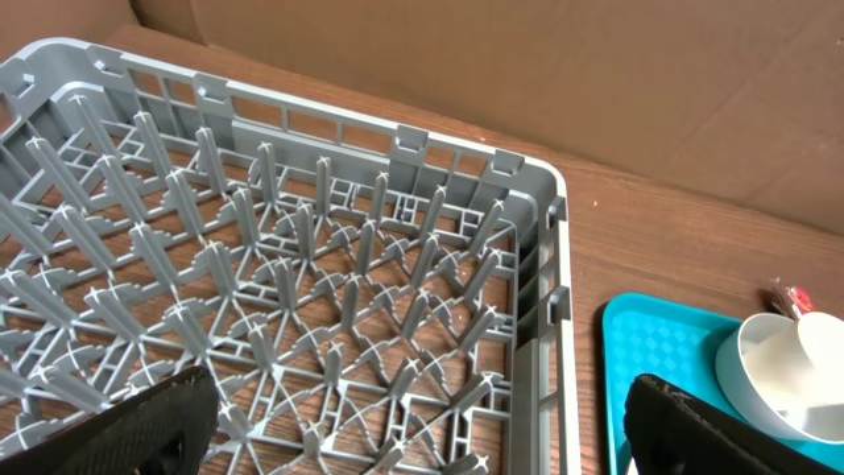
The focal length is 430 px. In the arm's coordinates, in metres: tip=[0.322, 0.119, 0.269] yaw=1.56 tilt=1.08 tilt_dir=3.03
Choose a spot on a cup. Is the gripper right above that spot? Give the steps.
Cup: at (795, 362)
Going straight down, the gripper lands: below the picture
Gap right in the picture ≈ 0.370 m
Gap up in the picture ≈ 0.100 m
Picture right, in the arm's axes = (cos(yaw), sin(yaw)) = (cos(1.56), sin(1.56)) = (0.011, 1.000)
Picture up, in the arm's axes = (-sin(yaw), cos(yaw)) = (-1.000, 0.011)
Move = gap right × picture right + gap up × picture up = 0.370 × (0.011, 1.000) + 0.100 × (-1.000, 0.011) = (-0.096, 0.371) m
New position = tip + move = (0.322, 0.119) + (-0.096, 0.371) = (0.226, 0.490) m
Length of the move = √((-0.096)² + 0.371²) = 0.383 m
Lined up (within 0.02 m)? 0.383 ≥ 0.02, so no
